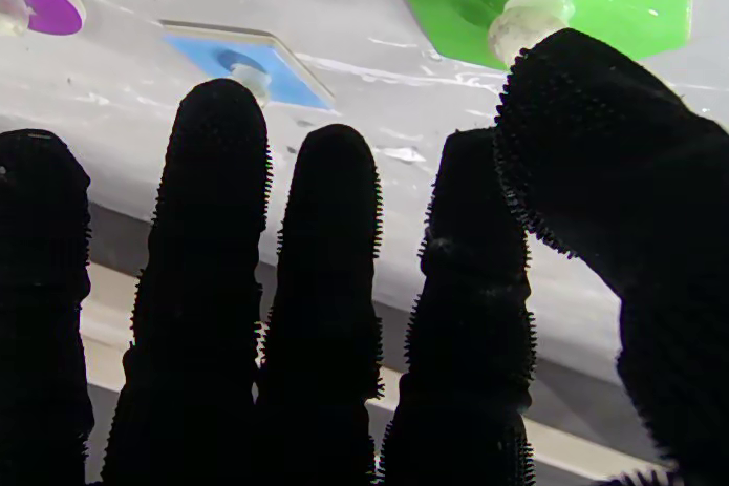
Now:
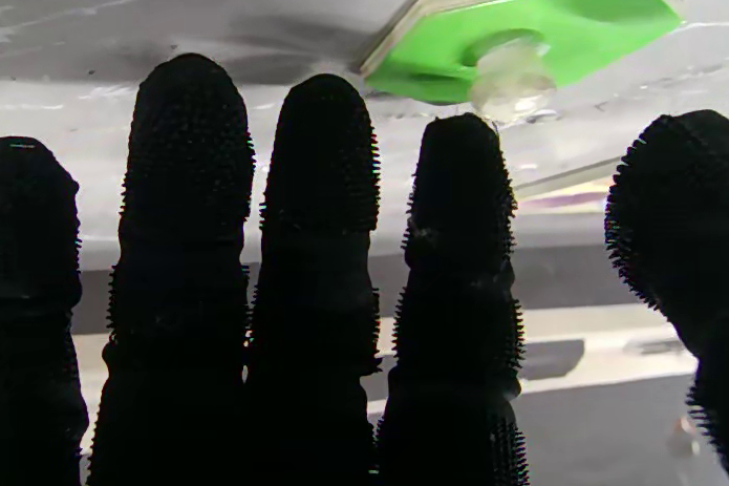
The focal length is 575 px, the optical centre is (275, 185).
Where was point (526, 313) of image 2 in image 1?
[604, 450]
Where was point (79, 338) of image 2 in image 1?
hidden
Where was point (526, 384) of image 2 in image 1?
out of view
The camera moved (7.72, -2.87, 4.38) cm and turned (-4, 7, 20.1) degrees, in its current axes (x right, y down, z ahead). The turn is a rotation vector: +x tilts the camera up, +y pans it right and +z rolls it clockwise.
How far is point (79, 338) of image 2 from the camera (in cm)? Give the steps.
Same point in image 1: hidden, so can't triangulate
Depth by eye ≈ 50.1 cm
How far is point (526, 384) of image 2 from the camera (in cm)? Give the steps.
Same point in image 1: out of view, so can't triangulate
Depth by eye ≈ 68.9 cm
